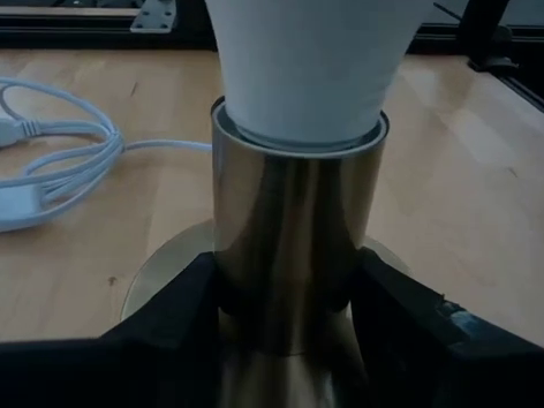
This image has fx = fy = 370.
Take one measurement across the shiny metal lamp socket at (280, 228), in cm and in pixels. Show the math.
Physical size ≈ 3.5 cm
Edges: (215, 222), (363, 237)
Size in the image = √((363 − 215)² + (237 − 222)²) = 149 px
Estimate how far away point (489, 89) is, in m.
0.418
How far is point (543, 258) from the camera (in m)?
0.230
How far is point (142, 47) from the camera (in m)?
0.454
